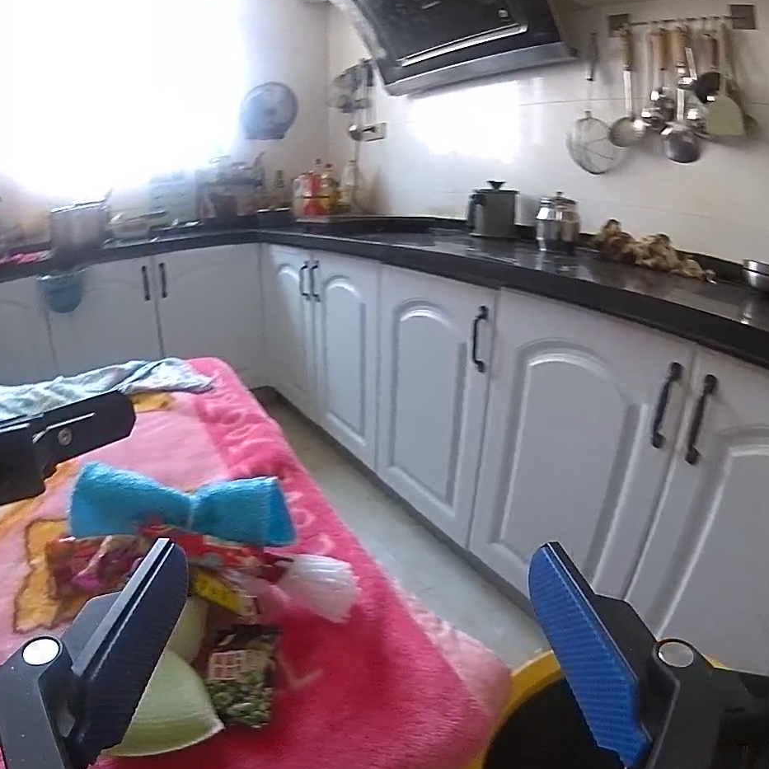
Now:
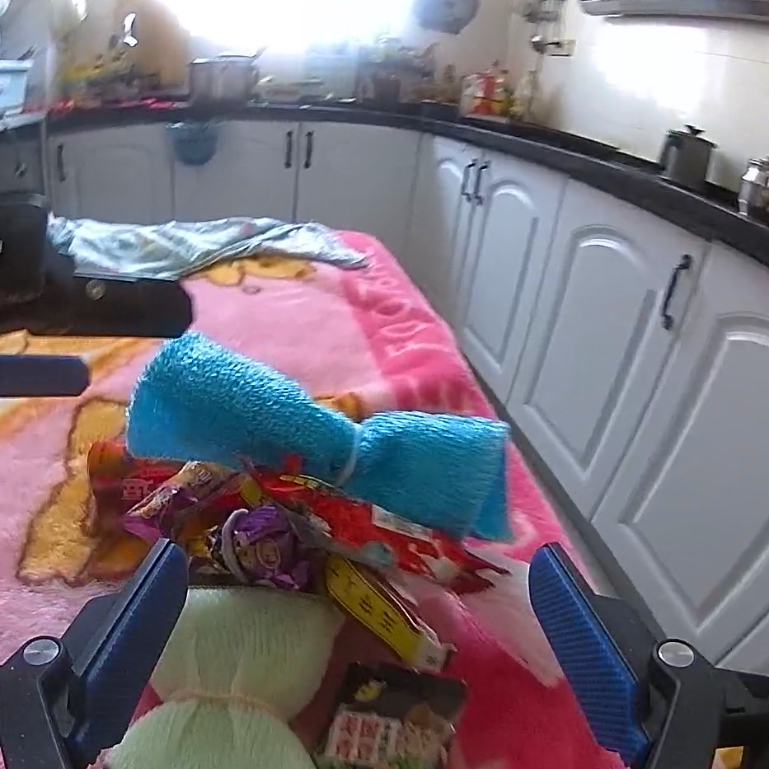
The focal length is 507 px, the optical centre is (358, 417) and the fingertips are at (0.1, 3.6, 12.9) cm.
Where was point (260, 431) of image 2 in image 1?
[137, 507]
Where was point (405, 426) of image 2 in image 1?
[216, 490]
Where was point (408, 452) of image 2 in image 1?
[220, 504]
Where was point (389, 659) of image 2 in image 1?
[235, 620]
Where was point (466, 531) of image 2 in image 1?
[262, 541]
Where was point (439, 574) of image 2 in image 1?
[250, 566]
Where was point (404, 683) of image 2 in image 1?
[245, 631]
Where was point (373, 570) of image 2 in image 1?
[213, 570]
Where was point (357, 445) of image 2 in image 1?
[192, 506]
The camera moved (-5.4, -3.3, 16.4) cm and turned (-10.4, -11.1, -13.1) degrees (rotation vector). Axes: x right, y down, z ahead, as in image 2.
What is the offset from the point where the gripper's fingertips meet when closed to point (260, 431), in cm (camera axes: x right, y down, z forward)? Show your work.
Match in image 1: (137, 507)
Lens distortion: too large to triangulate
Depth by eye ≈ 17.9 cm
Right of the camera = (x − centre x) × depth ÷ focal length = (260 − 358) × 17.9 ÷ 507 = -3.5 cm
Down from the camera = (y − centre y) × depth ÷ focal length = (431 − 417) × 17.9 ÷ 507 = 0.5 cm
Offset = (right, down, depth) − fingertips = (-3.5, 0.5, 17.9) − (0.1, 3.6, 12.9) = (-3.6, -3.1, 5.0) cm
Is that point where the fingertips would close? no
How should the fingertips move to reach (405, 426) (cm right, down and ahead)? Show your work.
Match in image 1: (216, 490)
Lens distortion: too large to triangulate
Depth by eye ≈ 20.3 cm
Right of the camera = (x − centre x) × depth ÷ focal length = (405 − 358) × 20.3 ÷ 507 = 1.9 cm
Down from the camera = (y − centre y) × depth ÷ focal length = (426 − 417) × 20.3 ÷ 507 = 0.4 cm
Offset = (right, down, depth) − fingertips = (1.9, 0.4, 20.3) − (0.1, 3.6, 12.9) = (1.8, -3.2, 7.4) cm
Is that point where the fingertips would close? no
